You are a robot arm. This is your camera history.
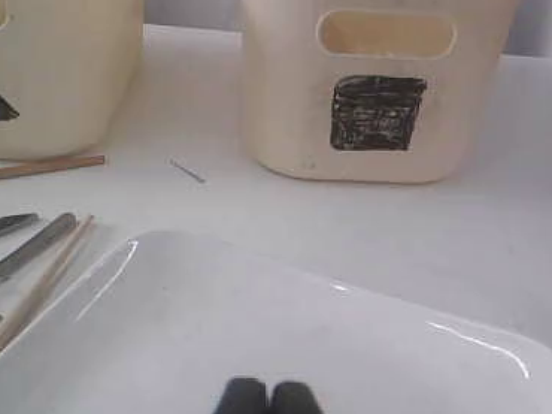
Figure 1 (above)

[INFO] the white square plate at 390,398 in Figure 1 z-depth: 342 mm.
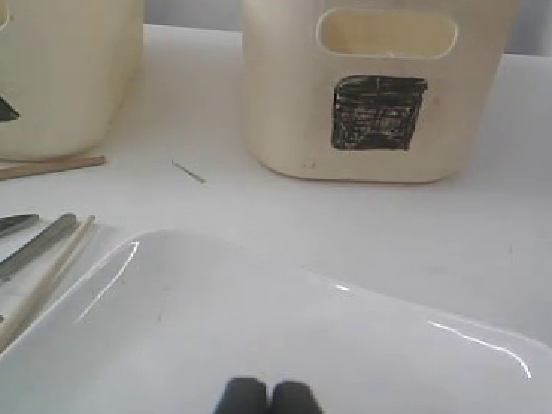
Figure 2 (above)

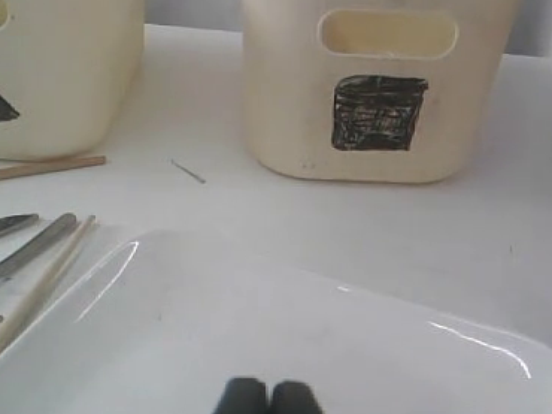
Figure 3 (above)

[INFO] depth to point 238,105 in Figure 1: 602 mm.
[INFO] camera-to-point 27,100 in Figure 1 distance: 487 mm.
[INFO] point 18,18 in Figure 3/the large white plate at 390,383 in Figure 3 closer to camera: The large white plate at 390,383 in Figure 3.
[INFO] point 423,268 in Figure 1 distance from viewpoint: 438 mm.
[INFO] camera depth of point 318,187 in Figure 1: 511 mm.
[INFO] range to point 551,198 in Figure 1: 509 mm.
